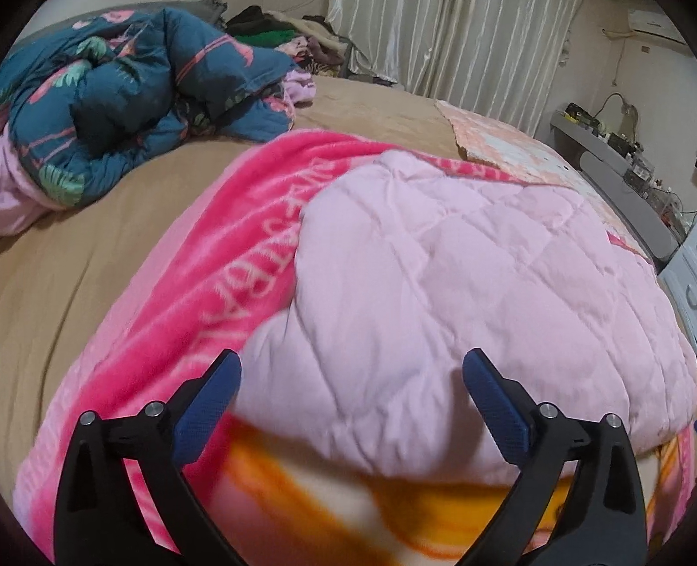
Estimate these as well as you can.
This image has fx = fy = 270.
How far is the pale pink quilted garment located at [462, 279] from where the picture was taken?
144 millimetres
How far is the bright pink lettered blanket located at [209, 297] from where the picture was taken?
201 millimetres
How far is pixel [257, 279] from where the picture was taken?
229 millimetres
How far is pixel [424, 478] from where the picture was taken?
96 millimetres
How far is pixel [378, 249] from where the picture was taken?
161 millimetres
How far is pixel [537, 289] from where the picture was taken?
135 millimetres
